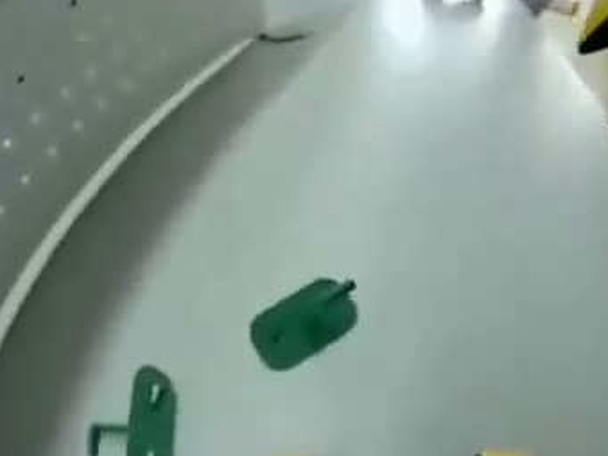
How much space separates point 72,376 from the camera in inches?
5.88

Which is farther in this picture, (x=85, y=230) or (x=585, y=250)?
(x=85, y=230)

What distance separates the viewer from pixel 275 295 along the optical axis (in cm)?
16.8

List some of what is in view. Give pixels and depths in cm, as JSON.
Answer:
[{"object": "white table", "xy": [404, 164], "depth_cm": 22.3}]

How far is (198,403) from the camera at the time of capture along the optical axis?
0.448 feet

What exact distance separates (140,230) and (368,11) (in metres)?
0.455

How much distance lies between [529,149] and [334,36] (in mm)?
269

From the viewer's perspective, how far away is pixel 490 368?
5.13 inches

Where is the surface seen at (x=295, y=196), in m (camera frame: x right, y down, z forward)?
(-0.005, -0.017, 0.211)

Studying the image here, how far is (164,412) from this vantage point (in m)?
0.129

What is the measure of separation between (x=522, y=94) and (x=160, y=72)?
0.314 metres

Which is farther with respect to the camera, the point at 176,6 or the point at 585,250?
the point at 176,6

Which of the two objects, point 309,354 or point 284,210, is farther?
point 284,210

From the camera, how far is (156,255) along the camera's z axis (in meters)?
0.193

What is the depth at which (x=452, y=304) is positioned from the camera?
153 millimetres

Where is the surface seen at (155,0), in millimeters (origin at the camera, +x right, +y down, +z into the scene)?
(-128, -180, 249)

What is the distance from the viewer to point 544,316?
142 mm

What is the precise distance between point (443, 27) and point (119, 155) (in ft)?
1.340
